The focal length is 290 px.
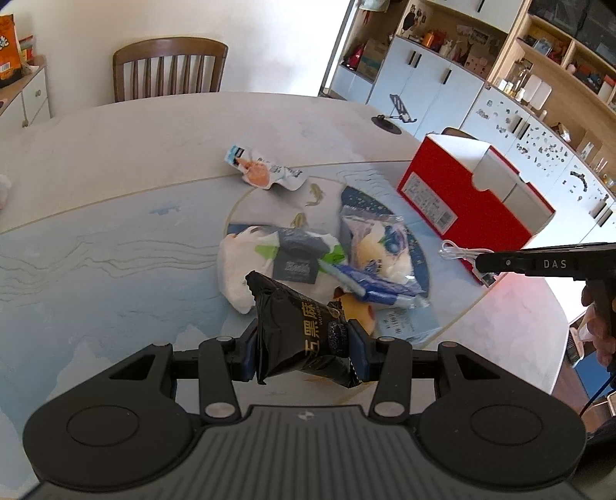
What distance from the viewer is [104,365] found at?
0.18 metres

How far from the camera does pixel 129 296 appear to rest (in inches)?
8.63

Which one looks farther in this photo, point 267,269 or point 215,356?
point 267,269

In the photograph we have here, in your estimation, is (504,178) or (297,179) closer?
(297,179)

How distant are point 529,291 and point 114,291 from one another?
592 millimetres

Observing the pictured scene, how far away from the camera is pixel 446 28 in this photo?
5.799ft

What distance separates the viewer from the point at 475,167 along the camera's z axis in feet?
1.79

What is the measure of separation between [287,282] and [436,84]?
7.862 feet

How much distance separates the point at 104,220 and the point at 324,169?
312mm

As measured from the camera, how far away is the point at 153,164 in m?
0.33

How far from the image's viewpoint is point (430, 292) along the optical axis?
0.32m

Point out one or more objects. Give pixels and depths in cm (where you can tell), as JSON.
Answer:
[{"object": "wooden chair", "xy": [170, 47], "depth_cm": 77.7}, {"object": "phone stand", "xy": [393, 119]}, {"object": "fish snack pouch", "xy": [262, 173], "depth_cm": 35.6}, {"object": "white tissue pack", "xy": [270, 254], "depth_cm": 22.8}, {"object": "black snack packet", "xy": [300, 331], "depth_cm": 12.1}]

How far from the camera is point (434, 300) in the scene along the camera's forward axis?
1.026ft

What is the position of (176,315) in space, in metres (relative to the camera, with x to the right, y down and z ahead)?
(-0.109, 0.050, 0.224)

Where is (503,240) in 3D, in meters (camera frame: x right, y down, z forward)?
(0.256, -0.021, 0.309)

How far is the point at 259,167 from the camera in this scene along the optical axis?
0.36 m

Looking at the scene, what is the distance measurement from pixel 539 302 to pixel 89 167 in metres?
0.74

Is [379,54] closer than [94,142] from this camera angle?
No
